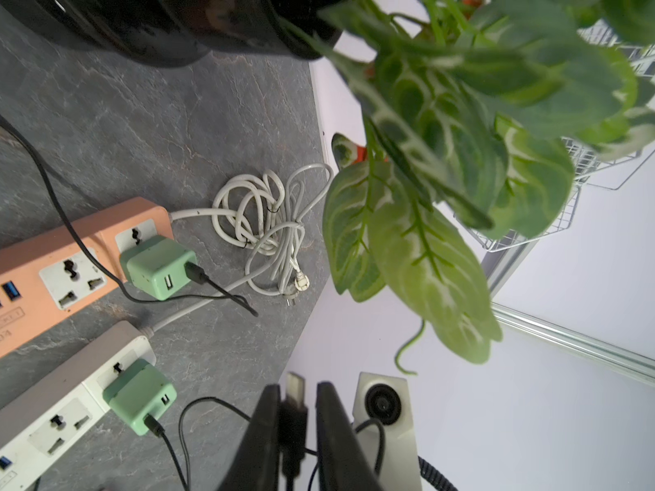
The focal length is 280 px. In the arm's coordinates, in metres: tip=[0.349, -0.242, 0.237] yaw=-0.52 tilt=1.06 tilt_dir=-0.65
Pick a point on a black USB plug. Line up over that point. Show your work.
Black USB plug: at (294, 412)
Going straight down, the gripper lands at: (11, 230)
Gap right in the image ≈ -0.011 m (measured parallel to the ground, though from here the point appears right of the landing spot)
Gap up in the image ≈ 0.015 m (measured parallel to the ground, though from here the point appears below the landing spot)
Image right, in the arm's axes = (cos(yaw), sin(yaw)) = (cos(-0.52), sin(-0.52)) = (0.868, -0.497)
Image up, in the arm's axes = (-sin(yaw), cos(yaw)) = (0.497, 0.868)
Move = gap right × image right + gap up × image up = -0.011 × (0.868, -0.497) + 0.015 × (0.497, 0.868) = (-0.002, 0.018) m
Goal = tip + move = (0.349, -0.242) + (-0.002, 0.018) = (0.347, -0.224) m
Distance to move = √((-0.002)² + 0.018²) = 0.018 m
Lined up already (within 0.02 m)? 0.018 < 0.02, so yes
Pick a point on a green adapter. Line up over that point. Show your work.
Green adapter: at (139, 395)
Going straight down, the gripper lands at: (11, 230)
Gap right in the image ≈ 0.002 m
Gap up in the image ≈ -0.139 m
Image right, in the arm's axes = (cos(yaw), sin(yaw)) = (cos(-0.52), sin(-0.52)) = (0.868, -0.497)
Image up, in the arm's axes = (-sin(yaw), cos(yaw)) = (0.497, 0.868)
Move = gap right × image right + gap up × image up = 0.002 × (0.868, -0.497) + (-0.139) × (0.497, 0.868) = (-0.067, -0.122) m
Goal = tip + move = (0.349, -0.242) + (-0.067, -0.122) = (0.282, -0.364) m
Distance to move = √((-0.067)² + (-0.122)²) = 0.139 m
Lined up already (within 0.02 m)? 0.139 ≥ 0.02, so no
